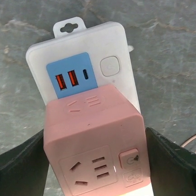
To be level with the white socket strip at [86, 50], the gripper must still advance 0.050 m.
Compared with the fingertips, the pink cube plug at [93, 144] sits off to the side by 0.002 m to the left.
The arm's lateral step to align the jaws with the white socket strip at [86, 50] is 0.008 m to the left.
